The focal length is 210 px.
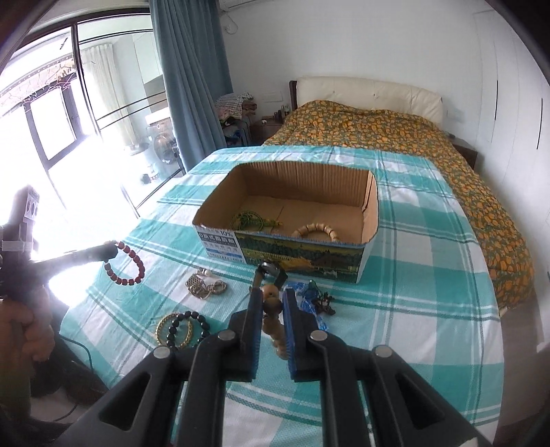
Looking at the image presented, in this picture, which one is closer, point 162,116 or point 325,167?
point 325,167

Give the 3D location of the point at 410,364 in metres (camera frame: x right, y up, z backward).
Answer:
(0.178, -0.162, -0.191)

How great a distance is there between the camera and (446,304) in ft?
0.758

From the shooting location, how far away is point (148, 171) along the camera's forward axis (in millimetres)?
2593

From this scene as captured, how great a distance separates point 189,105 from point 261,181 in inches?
63.31

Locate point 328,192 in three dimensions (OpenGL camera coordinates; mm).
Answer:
(119, 96, -423)

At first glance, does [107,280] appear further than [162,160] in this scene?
No

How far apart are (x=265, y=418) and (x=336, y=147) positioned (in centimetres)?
77.1

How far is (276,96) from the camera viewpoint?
213.9cm

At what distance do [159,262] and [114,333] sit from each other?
0.178 metres

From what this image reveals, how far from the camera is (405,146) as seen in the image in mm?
1319

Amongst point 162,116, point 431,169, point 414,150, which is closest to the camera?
point 431,169

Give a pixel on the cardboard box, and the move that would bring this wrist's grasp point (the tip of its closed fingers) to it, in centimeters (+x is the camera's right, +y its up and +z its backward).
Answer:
(332, 261), offset (8.2, 0.5, -14.9)

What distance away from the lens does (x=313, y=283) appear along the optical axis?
30.2cm

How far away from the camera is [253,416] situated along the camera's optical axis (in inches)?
7.20

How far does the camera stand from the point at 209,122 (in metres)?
1.741

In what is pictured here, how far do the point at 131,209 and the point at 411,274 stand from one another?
196.1 centimetres

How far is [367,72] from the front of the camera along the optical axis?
5.115 feet
